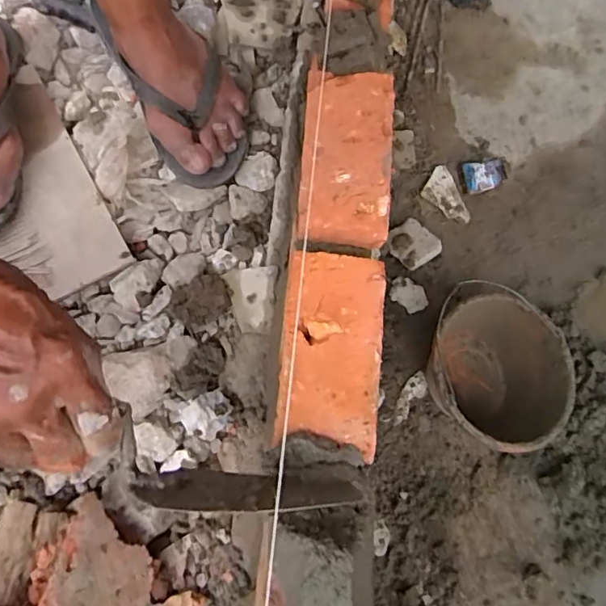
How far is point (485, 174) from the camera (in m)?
1.12
